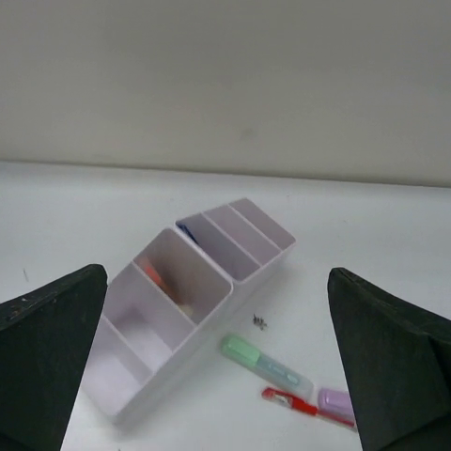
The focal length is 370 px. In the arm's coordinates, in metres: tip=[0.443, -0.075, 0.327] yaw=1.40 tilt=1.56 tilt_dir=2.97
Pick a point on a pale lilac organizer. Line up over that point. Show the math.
Pale lilac organizer: at (145, 337)
Where the gripper would land: (162, 426)
Error right in the image ≈ -0.031 m
Error up in the image ≈ 0.091 m
Image right, in the arm's axes = (cos(yaw), sin(yaw)) = (cos(1.40), sin(1.40)) = (0.170, 0.985)
Image up, in the arm's axes = (-sin(yaw), cos(yaw)) = (-0.985, 0.170)
Move = error right × image right + error up × image up = -0.031 × (0.170, 0.985) + 0.091 × (-0.985, 0.170) = (-0.095, -0.015) m
Goal = tip + move = (0.443, -0.075) + (-0.095, -0.015) = (0.348, -0.090) m
Distance to move = √((-0.095)² + (-0.015)²) = 0.096 m
Lined up before the move (within 0.02 m)? 0.096 ≥ 0.02, so no
